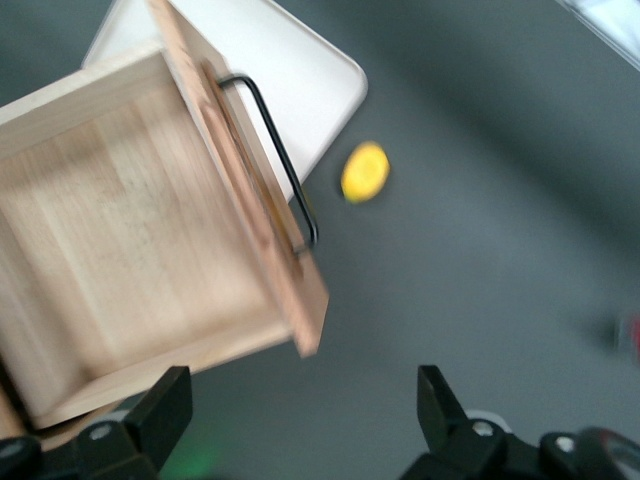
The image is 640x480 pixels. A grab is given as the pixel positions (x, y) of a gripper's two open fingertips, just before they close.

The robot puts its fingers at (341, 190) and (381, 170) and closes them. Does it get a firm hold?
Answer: No

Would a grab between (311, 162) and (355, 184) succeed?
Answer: No

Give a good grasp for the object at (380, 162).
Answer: [[341, 165], [386, 185]]

